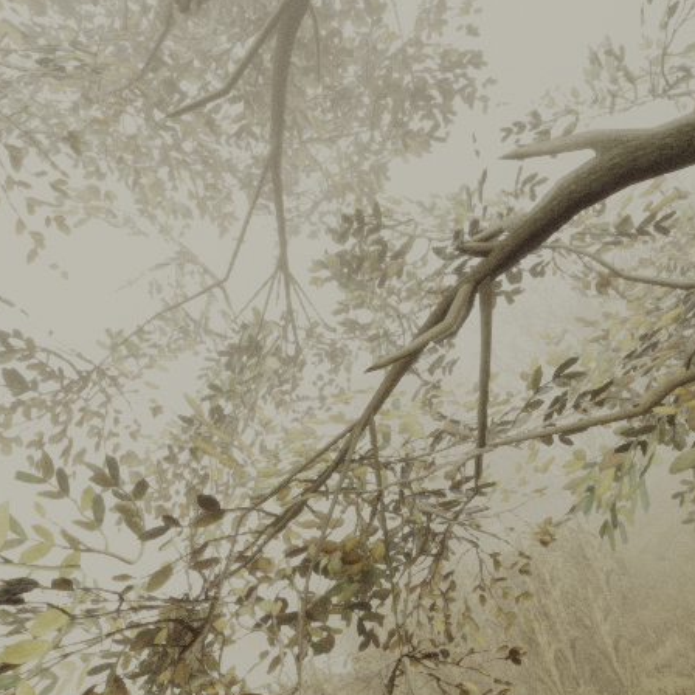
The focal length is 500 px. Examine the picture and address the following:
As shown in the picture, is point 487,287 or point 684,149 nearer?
point 684,149

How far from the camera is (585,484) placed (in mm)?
3478

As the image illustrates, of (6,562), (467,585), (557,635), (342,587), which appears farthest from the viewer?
(467,585)

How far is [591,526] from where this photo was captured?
55.0 feet

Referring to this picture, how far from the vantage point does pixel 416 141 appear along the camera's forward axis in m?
6.67

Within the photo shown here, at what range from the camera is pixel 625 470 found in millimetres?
3198

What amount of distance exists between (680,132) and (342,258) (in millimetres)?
4443

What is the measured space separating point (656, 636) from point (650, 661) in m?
0.94

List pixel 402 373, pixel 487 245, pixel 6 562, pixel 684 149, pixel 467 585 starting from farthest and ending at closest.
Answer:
1. pixel 467 585
2. pixel 402 373
3. pixel 487 245
4. pixel 684 149
5. pixel 6 562

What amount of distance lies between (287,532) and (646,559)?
1006cm

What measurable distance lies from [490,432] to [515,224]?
137 centimetres

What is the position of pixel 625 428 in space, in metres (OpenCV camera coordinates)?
(1.96, 0.58, 3.43)

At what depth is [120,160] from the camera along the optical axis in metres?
5.32

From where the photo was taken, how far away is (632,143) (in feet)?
7.37

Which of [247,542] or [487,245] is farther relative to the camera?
[247,542]

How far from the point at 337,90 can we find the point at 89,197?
3.42 metres

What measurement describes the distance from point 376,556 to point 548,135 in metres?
4.99

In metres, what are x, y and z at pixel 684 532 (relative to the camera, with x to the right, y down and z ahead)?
(7.72, 4.27, 10.92)

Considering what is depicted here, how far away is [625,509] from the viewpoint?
4.46 meters

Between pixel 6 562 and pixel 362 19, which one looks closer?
pixel 6 562

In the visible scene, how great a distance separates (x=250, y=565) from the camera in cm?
334

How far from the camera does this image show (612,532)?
3048 millimetres

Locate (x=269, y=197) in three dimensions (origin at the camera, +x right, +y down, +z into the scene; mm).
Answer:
(-1217, -2290, 7984)
